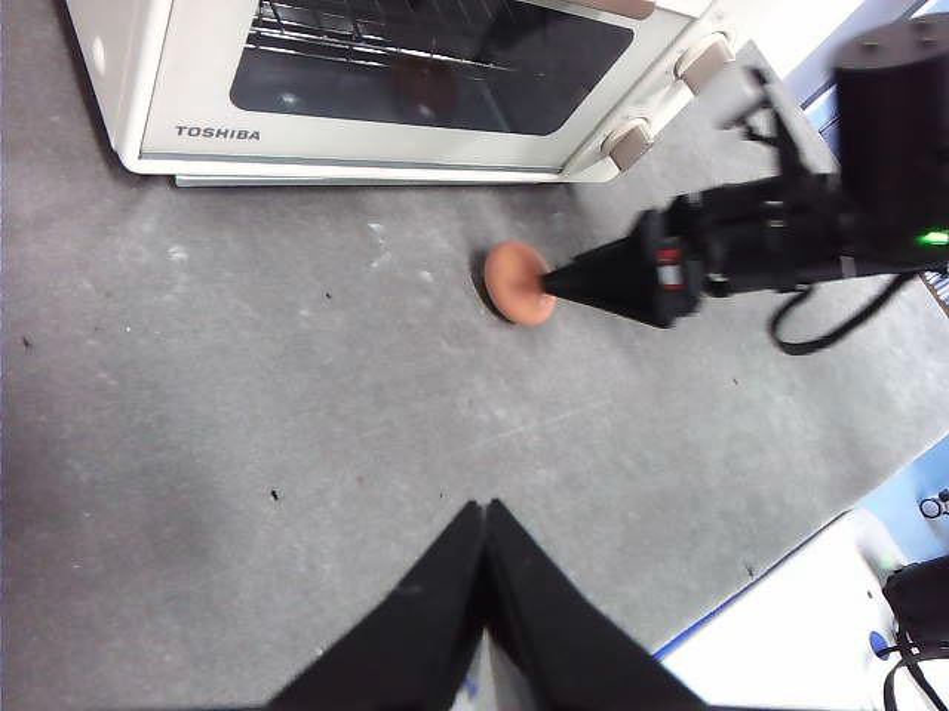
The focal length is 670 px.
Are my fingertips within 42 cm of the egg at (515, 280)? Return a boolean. True
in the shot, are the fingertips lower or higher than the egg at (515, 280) Lower.
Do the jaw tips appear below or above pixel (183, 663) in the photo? Above.
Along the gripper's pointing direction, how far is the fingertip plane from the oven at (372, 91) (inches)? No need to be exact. 11 in.
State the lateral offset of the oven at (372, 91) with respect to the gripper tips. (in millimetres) 59 mm to the left.
